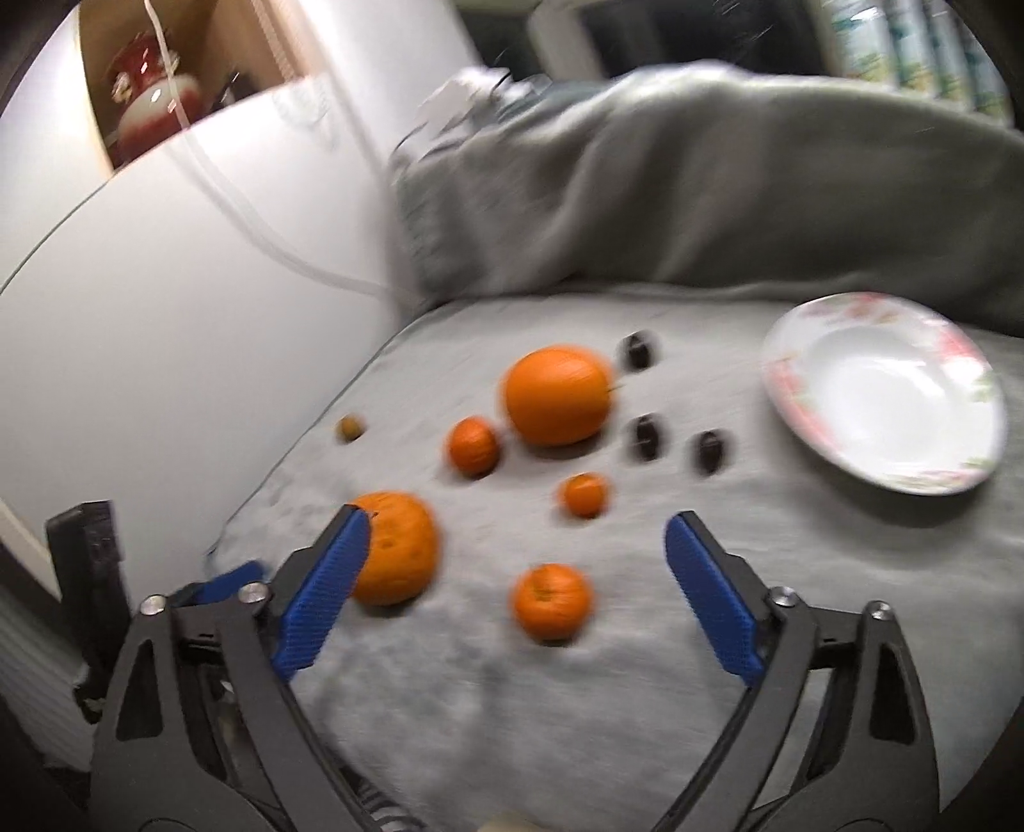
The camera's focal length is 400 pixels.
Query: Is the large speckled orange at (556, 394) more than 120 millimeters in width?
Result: No
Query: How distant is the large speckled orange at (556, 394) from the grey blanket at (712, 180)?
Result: Approximately 22.5 centimeters
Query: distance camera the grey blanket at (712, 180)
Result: Approximately 25.5 centimeters
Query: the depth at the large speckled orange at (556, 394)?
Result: Approximately 23.3 centimeters
